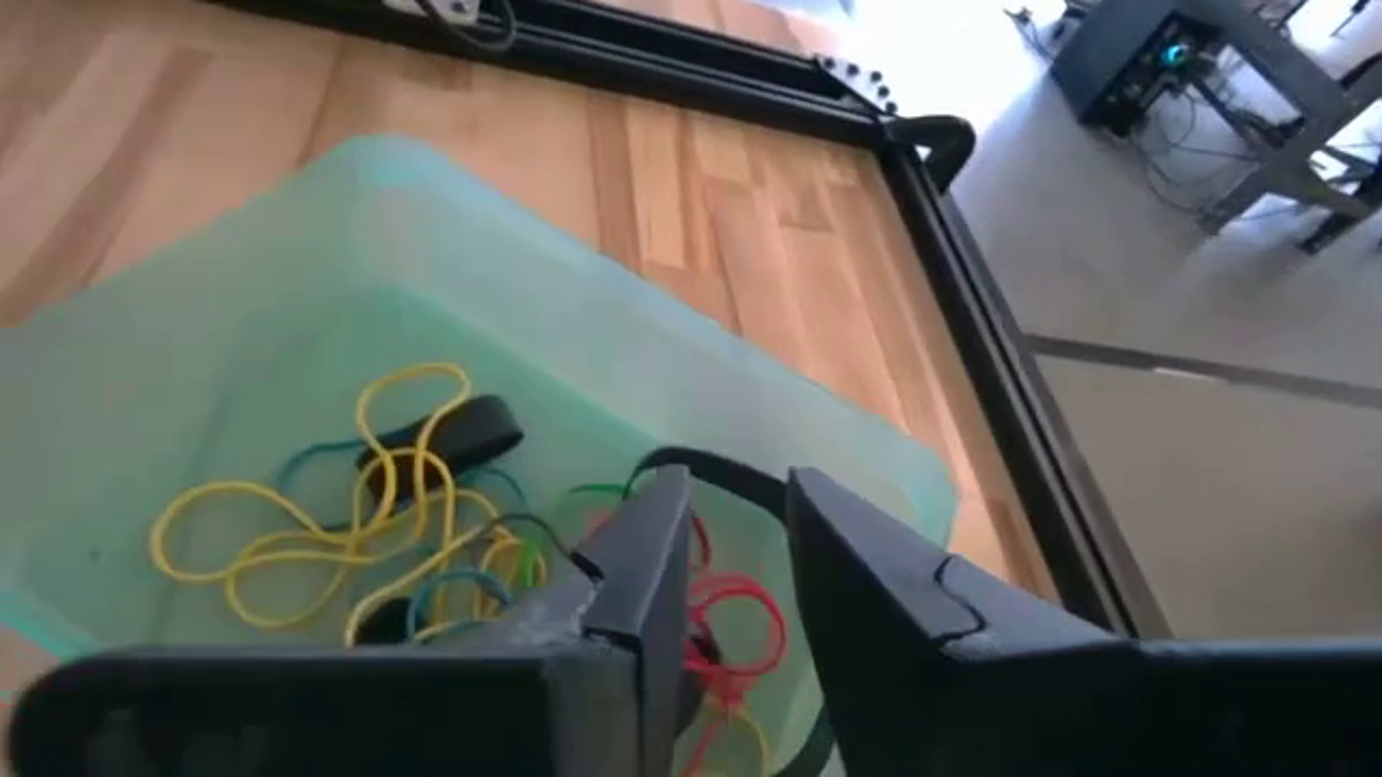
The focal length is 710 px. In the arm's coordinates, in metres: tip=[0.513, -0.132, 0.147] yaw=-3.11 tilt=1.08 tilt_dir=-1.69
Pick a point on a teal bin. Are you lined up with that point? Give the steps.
Teal bin: at (195, 370)
Going straight down, the gripper lands at: (590, 740)
Gap right in the image ≈ -0.157 m
Gap up in the image ≈ 0.111 m
Image right, in the arm's axes = (cos(yaw), sin(yaw)) = (cos(-3.11), sin(-3.11)) = (-1.000, -0.032)
Image up, in the arm's axes = (-sin(yaw), cos(yaw)) = (0.032, -1.000)
Move = gap right · image right + gap up · image up = -0.157 · (-1.000, -0.032) + 0.111 · (0.032, -1.000) = (0.161, -0.106) m
Target = tip + move = (0.513, -0.132) + (0.161, -0.106) = (0.674, -0.238) m
Length of the move = √(0.161² + (-0.106)²) = 0.193 m
Lined up (within 0.02 m)? 0.193 ≥ 0.02, so no
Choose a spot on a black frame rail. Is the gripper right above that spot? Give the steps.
Black frame rail: at (601, 46)
Going straight down, the gripper lands at: (590, 740)
Gap right in the image ≈ -0.034 m
Gap up in the image ≈ 0.389 m
Image right, in the arm's axes = (cos(yaw), sin(yaw)) = (cos(-3.11), sin(-3.11)) = (-1.000, -0.032)
Image up, in the arm's axes = (-sin(yaw), cos(yaw)) = (0.032, -1.000)
Move = gap right · image right + gap up · image up = -0.034 · (-1.000, -0.032) + 0.389 · (0.032, -1.000) = (0.046, -0.388) m
Target = tip + move = (0.513, -0.132) + (0.046, -0.388) = (0.559, -0.520) m
Length of the move = √(0.046² + (-0.388)²) = 0.391 m
Lined up (within 0.02 m)? 0.391 ≥ 0.02, so no
